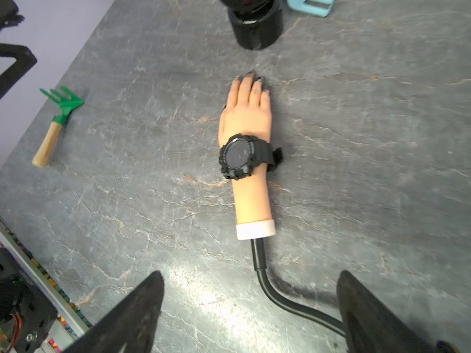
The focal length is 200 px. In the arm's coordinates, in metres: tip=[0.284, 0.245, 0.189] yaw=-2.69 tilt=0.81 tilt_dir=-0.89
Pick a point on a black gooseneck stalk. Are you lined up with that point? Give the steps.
Black gooseneck stalk: at (273, 294)
Spot straight below the gripper: (280, 257)
Error right in the image ≈ -0.009 m
Error up in the image ≈ -0.036 m
Image right, in the arm's axes = (cos(yaw), sin(yaw)) = (cos(-2.69), sin(-2.69)) = (-0.900, -0.436)
Image up, in the arm's axes = (-sin(yaw), cos(yaw)) = (0.436, -0.900)
Move = error right · image right + error up · image up = -0.009 · (-0.900, -0.436) + (-0.036) · (0.436, -0.900) = (-0.008, 0.036) m
New position = tip + move = (0.284, 0.245) + (-0.008, 0.036) = (0.276, 0.281) m
Length of the move = √((-0.008)² + 0.036²) = 0.037 m
Lined up (within 0.02 m)? 0.037 ≥ 0.02, so no
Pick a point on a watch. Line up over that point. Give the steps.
Watch: at (241, 155)
Spot straight below the gripper: (280, 257)
Error right in the image ≈ -0.038 m
Error up in the image ≈ 0.110 m
Image right, in the arm's axes = (cos(yaw), sin(yaw)) = (cos(-2.69), sin(-2.69)) = (-0.900, -0.436)
Image up, in the arm's axes = (-sin(yaw), cos(yaw)) = (0.436, -0.900)
Move = error right · image right + error up · image up = -0.038 · (-0.900, -0.436) + 0.110 · (0.436, -0.900) = (0.082, -0.082) m
New position = tip + move = (0.284, 0.245) + (0.082, -0.082) = (0.366, 0.163) m
Length of the move = √(0.082² + (-0.082)²) = 0.116 m
Lined up before the move (within 0.02 m)? 0.116 ≥ 0.02, so no
